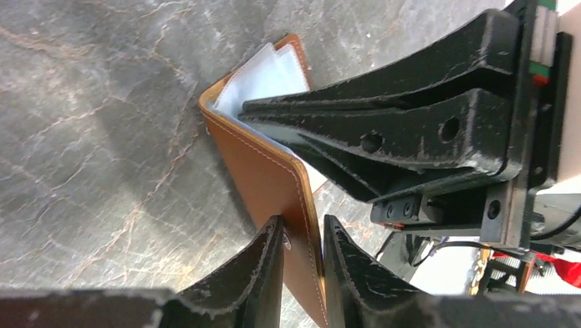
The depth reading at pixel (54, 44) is 12.6 cm.
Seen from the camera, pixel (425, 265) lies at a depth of 51.5 cm.
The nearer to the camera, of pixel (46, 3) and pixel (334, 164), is pixel (46, 3).
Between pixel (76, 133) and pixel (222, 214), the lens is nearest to pixel (76, 133).
